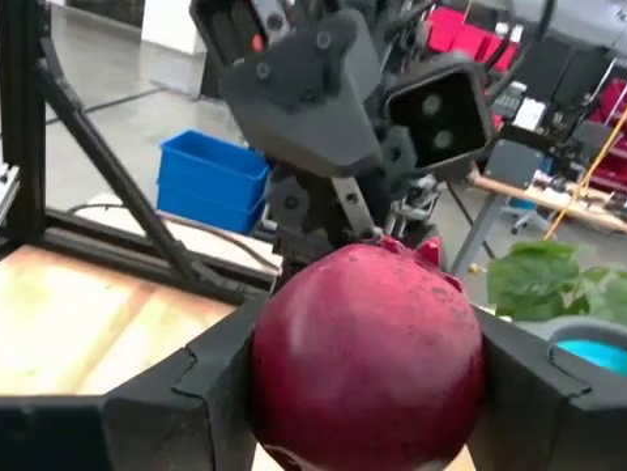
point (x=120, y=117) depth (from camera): 342.9 cm
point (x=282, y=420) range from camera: 7.3 cm
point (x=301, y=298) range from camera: 7.7 cm
